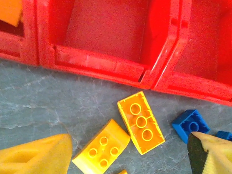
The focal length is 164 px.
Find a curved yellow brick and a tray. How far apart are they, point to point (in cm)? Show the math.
Curved yellow brick: pixel (101, 149), depth ~ 17.3 cm
Tray: pixel (161, 70), depth ~ 17.0 cm
Difference across the image ~ 10.5 cm
Depth difference = 17.3 - 17.0 = 0.3 cm
Distance = sqrt(difference across the image**2 + depth difference**2) = sqrt(10.5**2 + 0.3**2) = 10.5 cm
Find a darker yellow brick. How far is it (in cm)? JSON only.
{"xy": [140, 122], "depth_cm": 18.8}
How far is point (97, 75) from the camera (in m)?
0.174
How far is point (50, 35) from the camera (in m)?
0.145
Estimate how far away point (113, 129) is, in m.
0.182
